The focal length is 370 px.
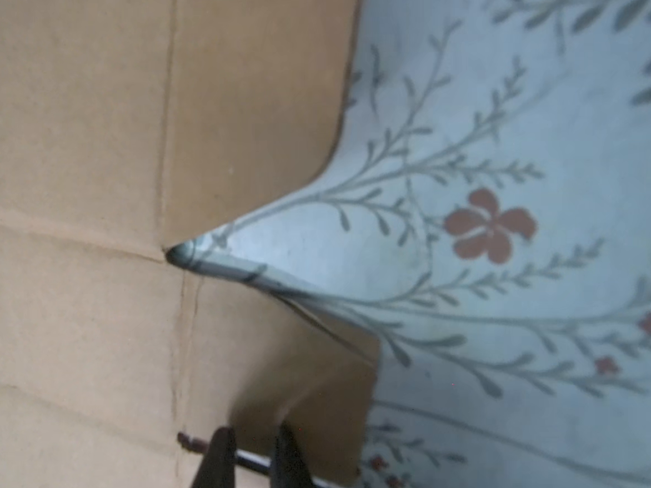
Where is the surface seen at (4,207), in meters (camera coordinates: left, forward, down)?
(0.091, 0.091, -0.010)

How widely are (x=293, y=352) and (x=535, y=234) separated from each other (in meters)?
0.055

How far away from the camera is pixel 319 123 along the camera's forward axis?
81mm

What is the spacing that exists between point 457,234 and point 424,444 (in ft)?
0.150

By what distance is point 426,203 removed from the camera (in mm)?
82

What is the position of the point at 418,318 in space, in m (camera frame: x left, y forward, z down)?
(-0.019, 0.086, 0.015)

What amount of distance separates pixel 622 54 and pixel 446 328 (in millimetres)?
54

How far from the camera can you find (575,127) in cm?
7.7

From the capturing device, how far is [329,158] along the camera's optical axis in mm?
82

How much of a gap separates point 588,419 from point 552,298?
0.079 feet

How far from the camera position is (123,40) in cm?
7.9

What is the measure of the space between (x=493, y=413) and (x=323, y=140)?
6.5 centimetres

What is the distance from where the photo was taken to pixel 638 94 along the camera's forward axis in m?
0.075

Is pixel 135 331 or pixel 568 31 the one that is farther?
pixel 135 331

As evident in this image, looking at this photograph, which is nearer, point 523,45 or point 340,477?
point 523,45

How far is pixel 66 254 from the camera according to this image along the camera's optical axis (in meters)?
0.092

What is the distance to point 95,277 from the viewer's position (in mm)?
92

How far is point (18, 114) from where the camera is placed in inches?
3.34

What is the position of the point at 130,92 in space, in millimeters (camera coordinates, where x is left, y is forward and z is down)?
(47, 82, -34)

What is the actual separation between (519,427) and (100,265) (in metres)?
0.104
